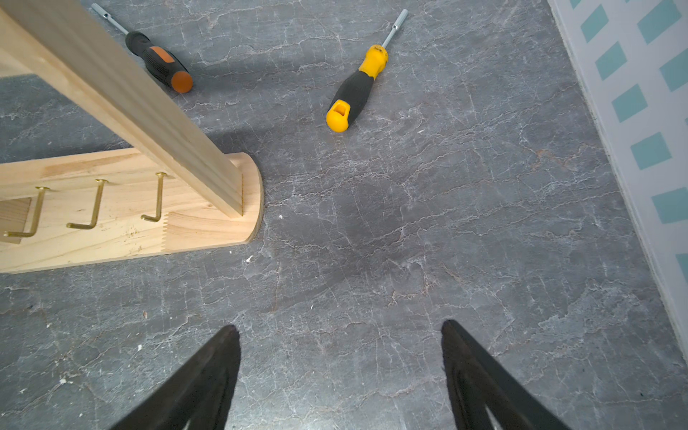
Guess how far the wooden stand @ x=53, y=42 is from the lens. Round it. Don't use digits. Answer: eight centimetres
Is the wooden stand @ x=53, y=42 left or right of the gripper, and by how much? Round it. Don't use digits. Answer: left: ten centimetres
How far apart are the fingertips and the yellow-and-black screwdriver @ x=352, y=94? Round it. Don't use digits. Answer: twenty-three centimetres
I want to point straight at the wooden stand @ x=53, y=42. In my camera view, up or down? Answer: up
